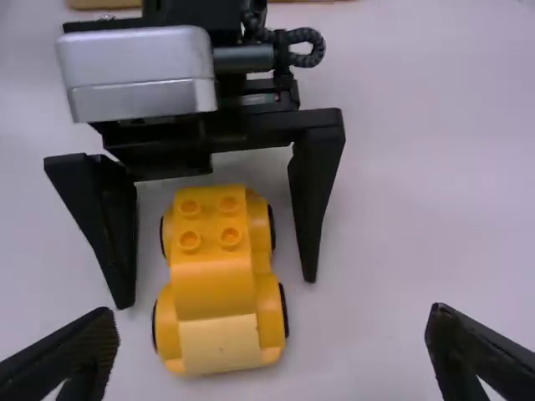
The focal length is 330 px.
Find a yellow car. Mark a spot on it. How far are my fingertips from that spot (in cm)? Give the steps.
Where the fingertips would meet: pixel (270, 324), depth ≈ 9.5 cm
Yellow car: pixel (213, 285), depth ≈ 13.0 cm
Forward = object depth - fingertip depth = 13.0 - 9.5 = 3.5 cm
Right of the fingertips ≈ -2.2 cm
Down from the fingertips ≈ -0.3 cm
Distance = √(forward² + right² + down²) = √(3.5² + (-2.2)² + (-0.3)²) = 4.1 cm
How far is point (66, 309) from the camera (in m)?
0.175
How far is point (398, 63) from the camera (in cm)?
31.4
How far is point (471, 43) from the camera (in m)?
0.338
